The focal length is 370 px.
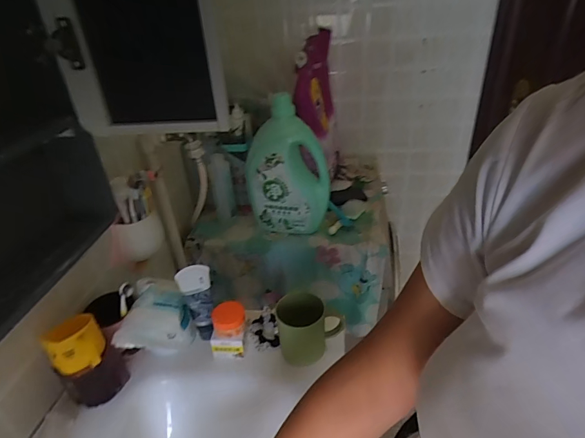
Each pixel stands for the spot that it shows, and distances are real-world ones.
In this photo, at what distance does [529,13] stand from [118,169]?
128.5 cm

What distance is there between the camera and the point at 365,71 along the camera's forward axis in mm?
1257

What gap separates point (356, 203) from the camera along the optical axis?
3.689 ft

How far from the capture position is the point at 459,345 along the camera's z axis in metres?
0.222

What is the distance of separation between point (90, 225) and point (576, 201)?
0.613m

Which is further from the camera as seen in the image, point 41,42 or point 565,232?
point 41,42

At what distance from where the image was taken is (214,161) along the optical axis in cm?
104.5

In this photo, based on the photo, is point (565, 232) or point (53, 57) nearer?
point (565, 232)

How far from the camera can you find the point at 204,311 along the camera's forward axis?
685 millimetres

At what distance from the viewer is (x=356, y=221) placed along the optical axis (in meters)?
1.062

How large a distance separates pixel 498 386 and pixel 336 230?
0.829m

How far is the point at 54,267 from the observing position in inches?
21.00

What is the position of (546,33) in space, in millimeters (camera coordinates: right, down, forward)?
(804, -589, 1174)

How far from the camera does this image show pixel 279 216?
1020 mm

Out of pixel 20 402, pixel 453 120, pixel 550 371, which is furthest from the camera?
pixel 453 120

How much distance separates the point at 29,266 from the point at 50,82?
10.14 inches

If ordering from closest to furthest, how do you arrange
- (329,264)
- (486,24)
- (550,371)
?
1. (550,371)
2. (329,264)
3. (486,24)

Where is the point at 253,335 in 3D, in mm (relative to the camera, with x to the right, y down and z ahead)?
(-73, 221, 701)

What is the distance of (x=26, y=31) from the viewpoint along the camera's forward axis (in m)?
0.483

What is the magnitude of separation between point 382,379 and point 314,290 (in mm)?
731

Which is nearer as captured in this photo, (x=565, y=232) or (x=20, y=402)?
(x=565, y=232)

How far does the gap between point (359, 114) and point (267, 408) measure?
39.66 inches

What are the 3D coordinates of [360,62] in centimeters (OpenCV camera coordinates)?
(22.4, -51.4, 121.3)
